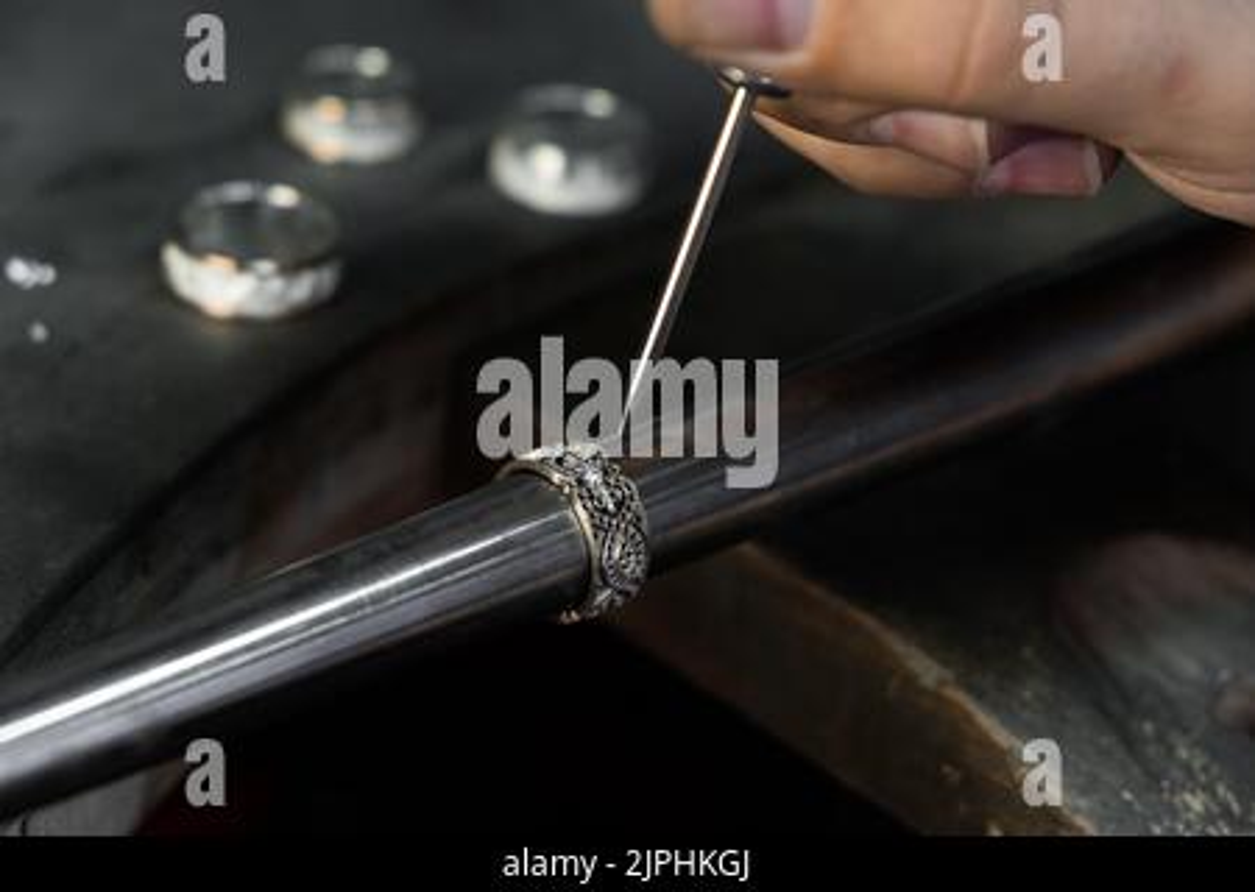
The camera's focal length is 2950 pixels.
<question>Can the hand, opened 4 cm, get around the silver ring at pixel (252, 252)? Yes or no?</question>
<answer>Yes.</answer>
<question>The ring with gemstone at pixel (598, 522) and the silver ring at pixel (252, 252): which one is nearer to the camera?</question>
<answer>The ring with gemstone.</answer>
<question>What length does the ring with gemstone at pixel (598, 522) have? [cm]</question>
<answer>1.9 cm.</answer>
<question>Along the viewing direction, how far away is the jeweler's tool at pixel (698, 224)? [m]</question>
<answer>0.351 m.</answer>
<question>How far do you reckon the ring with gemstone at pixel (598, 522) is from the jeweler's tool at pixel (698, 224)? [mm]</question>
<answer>42 mm.</answer>
